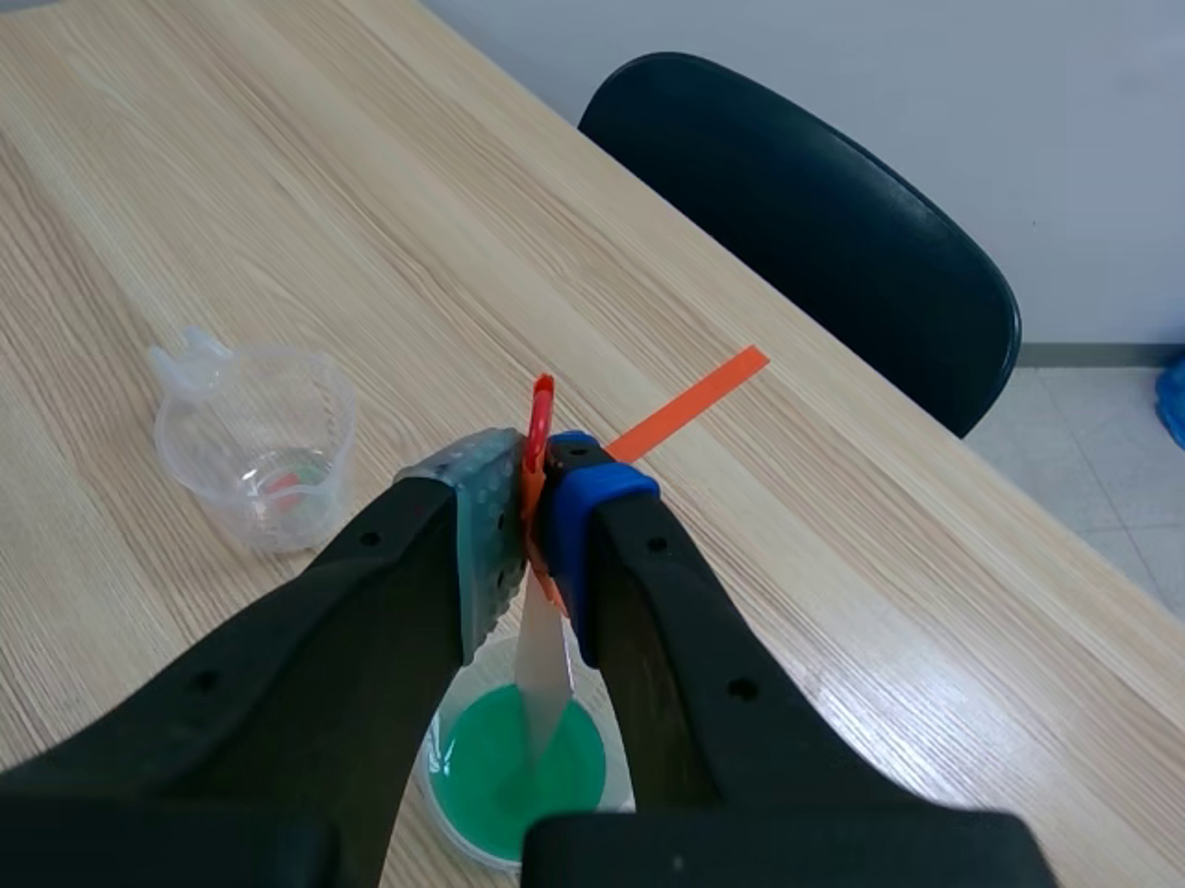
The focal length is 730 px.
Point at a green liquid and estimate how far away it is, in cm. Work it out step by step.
Position in the image: (487, 785)
Endpoints: (445, 815), (589, 717)
Apparent size = √((589 - 445)² + (815 - 717)²) = 174 px
Real size ≈ 8.1 cm
Distance from the camera = focal length · real size / apparent size = 730 · 8.1 / 174 = 34.0 cm
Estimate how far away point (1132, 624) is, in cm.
47.2
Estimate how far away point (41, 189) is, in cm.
52.3
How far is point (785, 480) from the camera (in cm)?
49.0
